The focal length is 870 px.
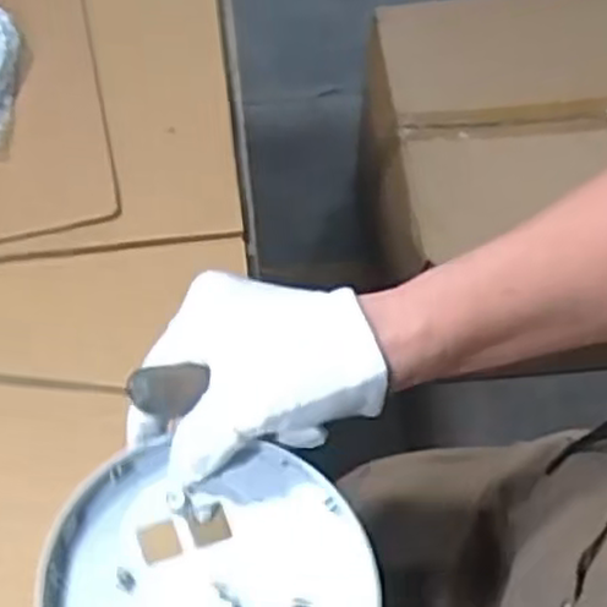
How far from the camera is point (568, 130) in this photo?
1229 millimetres

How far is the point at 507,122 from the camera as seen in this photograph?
1228 millimetres

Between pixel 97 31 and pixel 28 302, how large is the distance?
0.246m

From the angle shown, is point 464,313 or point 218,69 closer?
point 464,313

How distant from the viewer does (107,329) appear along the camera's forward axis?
22.25 inches

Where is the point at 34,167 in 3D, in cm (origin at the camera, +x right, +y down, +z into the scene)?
(-18.8, -9.6, 60.4)

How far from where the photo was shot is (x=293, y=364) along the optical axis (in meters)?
0.347

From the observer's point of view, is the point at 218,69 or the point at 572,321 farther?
the point at 218,69

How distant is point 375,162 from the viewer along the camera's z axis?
59.36 inches

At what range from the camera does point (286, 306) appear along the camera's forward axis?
1.197 feet

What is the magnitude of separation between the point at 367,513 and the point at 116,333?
200 millimetres

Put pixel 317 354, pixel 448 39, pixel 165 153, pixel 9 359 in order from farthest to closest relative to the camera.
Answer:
pixel 448 39 → pixel 165 153 → pixel 9 359 → pixel 317 354

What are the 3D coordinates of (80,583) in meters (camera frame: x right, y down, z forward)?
(-0.093, 0.117, 0.348)

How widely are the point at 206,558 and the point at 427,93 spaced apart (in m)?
1.194

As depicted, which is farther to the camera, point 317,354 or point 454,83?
point 454,83

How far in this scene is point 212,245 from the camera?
577 mm

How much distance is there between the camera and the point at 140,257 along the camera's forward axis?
573mm

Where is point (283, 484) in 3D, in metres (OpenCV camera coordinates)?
(-0.009, 0.078, 0.372)

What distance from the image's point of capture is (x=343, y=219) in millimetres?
1577

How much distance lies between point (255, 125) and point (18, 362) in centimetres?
119.8

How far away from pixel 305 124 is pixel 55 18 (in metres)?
1.065

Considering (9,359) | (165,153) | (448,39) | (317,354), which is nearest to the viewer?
(317,354)

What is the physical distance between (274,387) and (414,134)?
90.3 centimetres
